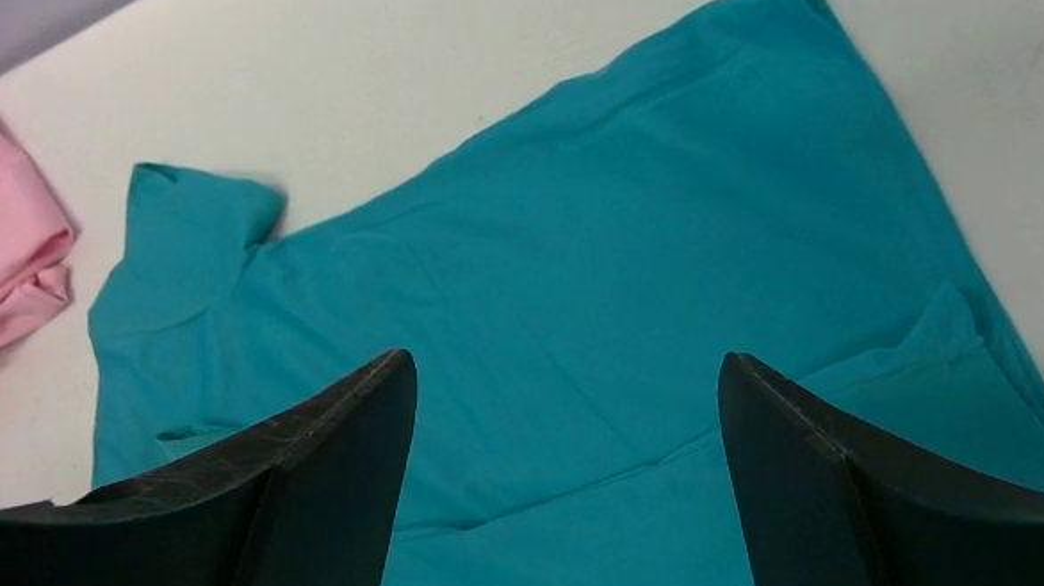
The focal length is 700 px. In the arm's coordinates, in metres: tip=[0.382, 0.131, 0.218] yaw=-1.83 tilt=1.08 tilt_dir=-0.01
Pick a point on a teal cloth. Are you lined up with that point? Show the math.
Teal cloth: pixel (706, 198)
Where the gripper would land, going straight down: (740, 371)
Offset right in the image ≈ -0.015 m
Offset up in the image ≈ 0.087 m
Image right, in the arm's axes = (cos(yaw), sin(yaw)) = (cos(-1.83), sin(-1.83)) = (-0.256, -0.967)
Image up, in the arm's axes = (-sin(yaw), cos(yaw)) = (0.967, -0.256)
Move = offset right × image right + offset up × image up = -0.015 × (-0.256, -0.967) + 0.087 × (0.967, -0.256) = (0.088, -0.008) m
New position = tip + move = (0.382, 0.131) + (0.088, -0.008) = (0.470, 0.123) m
Length of the move = √(0.088² + (-0.008)²) = 0.088 m
Lined up (within 0.02 m)? 0.088 ≥ 0.02, so no
